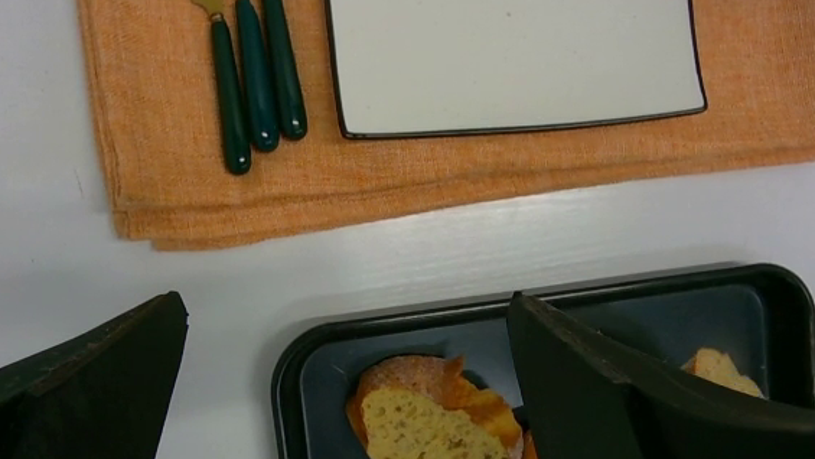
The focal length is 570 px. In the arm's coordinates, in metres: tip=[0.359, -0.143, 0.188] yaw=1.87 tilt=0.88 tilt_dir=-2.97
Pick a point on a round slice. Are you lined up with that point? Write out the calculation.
Round slice: at (446, 445)
Going straight down, the gripper lands at: (309, 267)
Offset right in the image ≈ 0.076 m
Offset up in the image ≈ -0.101 m
Image right, in the arm's axes = (cos(yaw), sin(yaw)) = (cos(1.87), sin(1.87)) = (-0.295, 0.956)
Image up, in the arm's axes = (-sin(yaw), cos(yaw)) = (-0.956, -0.295)
Move = offset right × image right + offset up × image up = 0.076 × (-0.295, 0.956) + (-0.101) × (-0.956, -0.295) = (0.074, 0.102) m
Goal = tip + move = (0.359, -0.143) + (0.074, 0.102) = (0.433, -0.041) m
Length of the move = √(0.074² + 0.102²) = 0.126 m
Lined up (within 0.02 m)? 0.126 ≥ 0.02, so no
